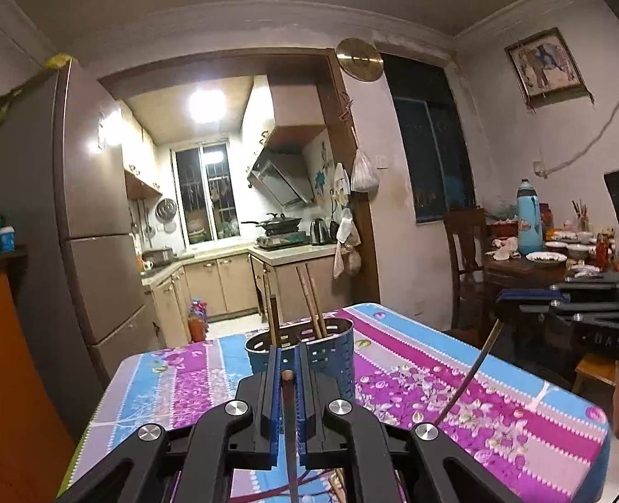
> Estimate depth: the spot at (406, 145). (in m)
1.82 m
> Tell me if the spot at (520, 340) is farther away than the spot at (475, 69).
No
> depth check: the spot at (257, 140) vs the spot at (320, 327), which is farther
The spot at (257, 140)
> please estimate depth for the spot at (165, 217)
(in m)
3.24 m
> Let me know whether the spot at (346, 80) is farther from the camera than 0.8 m.
Yes
